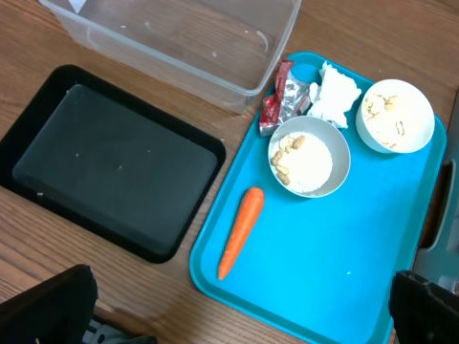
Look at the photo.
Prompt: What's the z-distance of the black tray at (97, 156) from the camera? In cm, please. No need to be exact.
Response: About 45 cm.

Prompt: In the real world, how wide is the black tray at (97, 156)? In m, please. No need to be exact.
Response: That'd be about 0.27 m.

